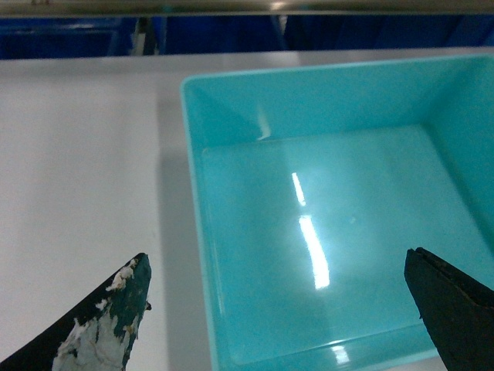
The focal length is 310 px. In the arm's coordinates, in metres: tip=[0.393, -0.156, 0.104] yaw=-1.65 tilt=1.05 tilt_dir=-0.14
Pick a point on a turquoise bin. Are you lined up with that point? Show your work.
Turquoise bin: pixel (332, 224)
Spot straight below the gripper: (245, 327)
Gap right in the picture ≈ 0.092 m
Gap up in the picture ≈ 0.098 m
Picture right, in the arm's axes = (cos(yaw), sin(yaw)) = (cos(-1.65), sin(-1.65)) = (-0.079, -0.997)
Picture up, in the arm's axes = (-sin(yaw), cos(yaw)) = (0.997, -0.079)
Move = gap right × picture right + gap up × picture up = 0.092 × (-0.079, -0.997) + 0.098 × (0.997, -0.079) = (0.090, -0.099) m
Goal = tip + move = (0.393, -0.156) + (0.090, -0.099) = (0.483, -0.255) m
Distance to move = √(0.090² + (-0.099)²) = 0.134 m
Lined up (within 0.02 m)? 0.134 ≥ 0.02, so no
